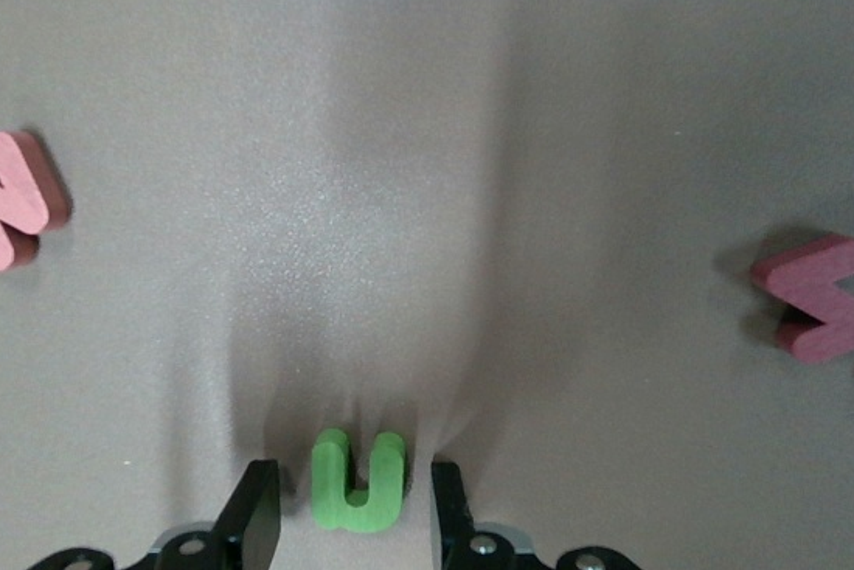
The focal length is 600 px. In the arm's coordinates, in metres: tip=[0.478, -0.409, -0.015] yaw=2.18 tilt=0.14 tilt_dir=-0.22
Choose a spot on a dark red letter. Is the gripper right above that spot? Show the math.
Dark red letter: at (820, 298)
Spot straight below the gripper: (353, 493)
Gap right in the picture: about 0.107 m
Gap up in the picture: about 0.059 m
Picture right, in the arm's axes = (cos(yaw), sin(yaw)) = (cos(2.18), sin(2.18)) = (-0.572, 0.820)
Picture up, in the arm's axes = (-sin(yaw), cos(yaw)) = (-0.820, -0.572)
Move = gap right * picture right + gap up * picture up = 0.107 * (-0.572, 0.820) + 0.059 * (-0.820, -0.572) = (-0.110, 0.054) m
New position = tip + move = (0.478, -0.409) + (-0.110, 0.054) = (0.368, -0.355) m
Length of the move = sqrt((-0.110)^2 + 0.054^2) = 0.123 m
Lined up (within 0.02 m)? 0.123 >= 0.02, so no
